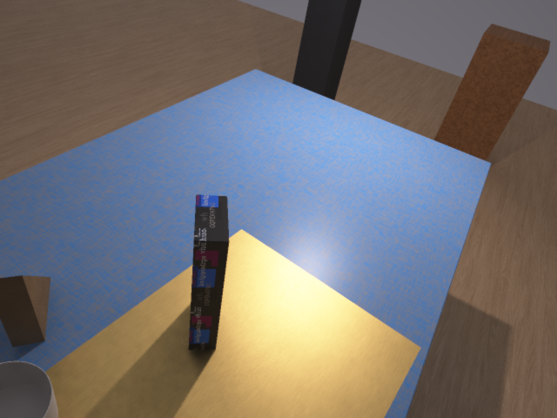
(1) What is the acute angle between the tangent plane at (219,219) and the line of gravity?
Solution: 90°.
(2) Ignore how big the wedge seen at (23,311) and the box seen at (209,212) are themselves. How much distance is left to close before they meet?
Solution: 22 cm.
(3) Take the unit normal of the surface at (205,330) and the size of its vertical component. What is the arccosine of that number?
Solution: 90°.
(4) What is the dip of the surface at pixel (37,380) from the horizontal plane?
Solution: 87°.
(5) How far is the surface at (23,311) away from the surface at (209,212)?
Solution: 31 cm.
